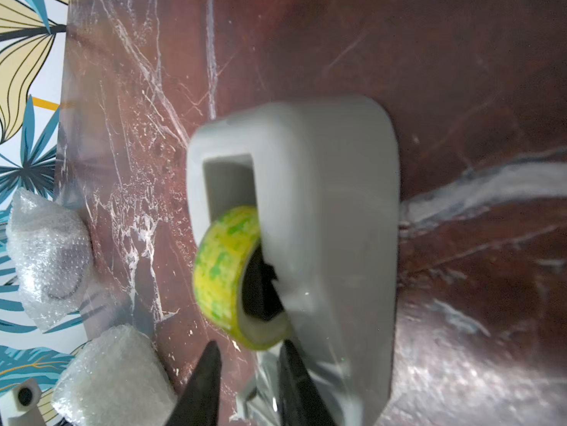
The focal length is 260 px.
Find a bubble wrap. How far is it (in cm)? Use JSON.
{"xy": [48, 246], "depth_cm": 38.1}
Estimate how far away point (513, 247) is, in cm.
7.1
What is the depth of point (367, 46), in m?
0.09
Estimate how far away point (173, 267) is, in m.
0.23
